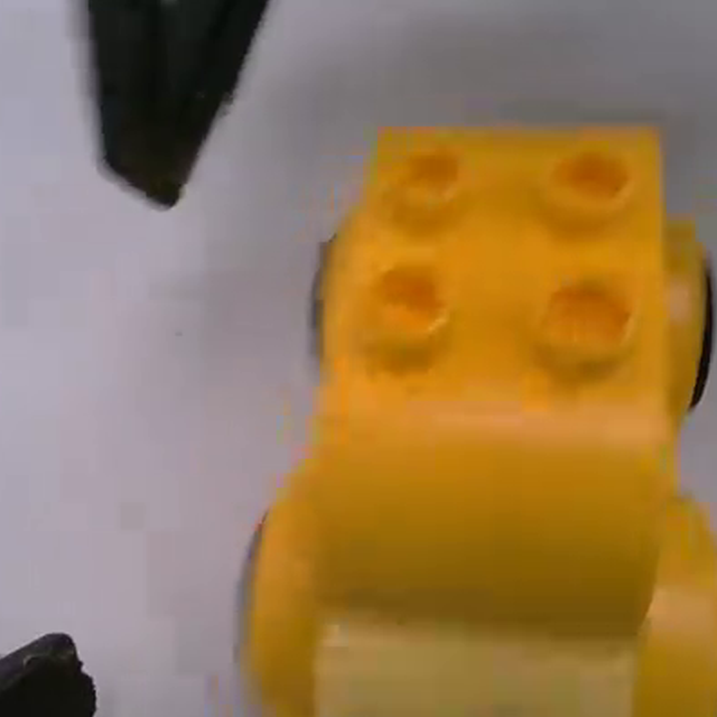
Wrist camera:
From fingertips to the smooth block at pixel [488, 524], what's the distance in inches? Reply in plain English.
It measures 1.5 in.
